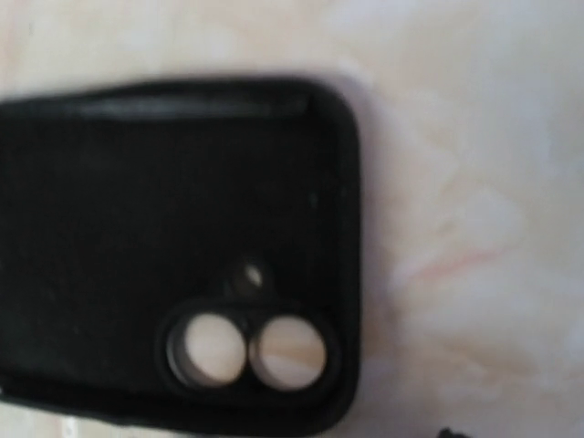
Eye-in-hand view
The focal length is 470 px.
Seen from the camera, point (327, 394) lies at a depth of 9.9 centimetres.
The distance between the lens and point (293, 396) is 10.0 centimetres.
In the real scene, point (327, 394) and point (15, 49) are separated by 12.5 centimetres, point to point.
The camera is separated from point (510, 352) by 9.4 centimetres.
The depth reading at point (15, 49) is 11.9 centimetres.
